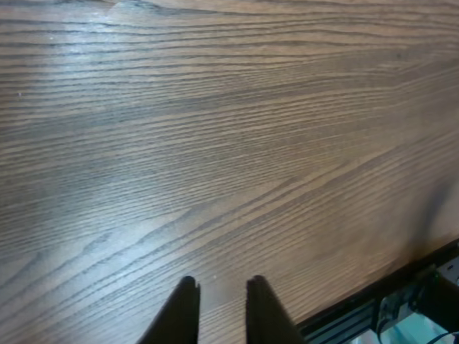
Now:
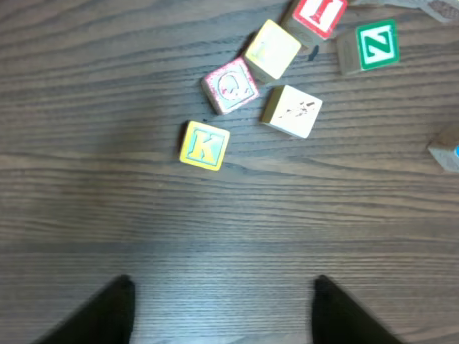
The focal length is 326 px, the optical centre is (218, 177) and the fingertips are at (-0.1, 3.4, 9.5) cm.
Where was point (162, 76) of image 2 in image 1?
out of view
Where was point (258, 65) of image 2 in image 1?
out of view
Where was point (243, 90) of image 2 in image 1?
out of view
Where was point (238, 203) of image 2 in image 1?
[157, 53]
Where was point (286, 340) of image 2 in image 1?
[232, 202]
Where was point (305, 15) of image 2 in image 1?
out of view
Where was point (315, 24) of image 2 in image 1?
out of view
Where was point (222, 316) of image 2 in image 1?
[163, 192]
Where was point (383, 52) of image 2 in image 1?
out of view
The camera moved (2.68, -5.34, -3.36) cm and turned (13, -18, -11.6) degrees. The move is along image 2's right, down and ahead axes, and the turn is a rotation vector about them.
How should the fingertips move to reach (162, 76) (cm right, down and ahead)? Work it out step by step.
In image 1: out of view, so can't triangulate
Estimated depth ~ 24.5 cm
Right of the camera = (x - centre x) * depth / focal length = (162 - 218) * 24.5 / 326 = -4.2 cm
Down from the camera = (y - centre y) * depth / focal length = (76 - 177) * 24.5 / 326 = -7.6 cm
From the fingertips = (right, down, depth) - fingertips = (-4.2, -7.6, 24.5) - (-0.1, 3.4, 9.5) = (-4.1, -11.0, 15.0) cm
If I closed now, would that point be between the fingertips? no
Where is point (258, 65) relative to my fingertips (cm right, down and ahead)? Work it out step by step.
In image 1: out of view, so can't triangulate
Estimated depth ~ 22.3 cm
Right of the camera = (x - centre x) * depth / focal length = (258 - 218) * 22.3 / 326 = 2.7 cm
Down from the camera = (y - centre y) * depth / focal length = (65 - 177) * 22.3 / 326 = -7.7 cm
From the fingertips = (right, down, depth) - fingertips = (2.7, -7.7, 22.3) - (-0.1, 3.4, 9.5) = (2.8, -11.1, 12.8) cm
If I closed now, would that point be between the fingertips? no
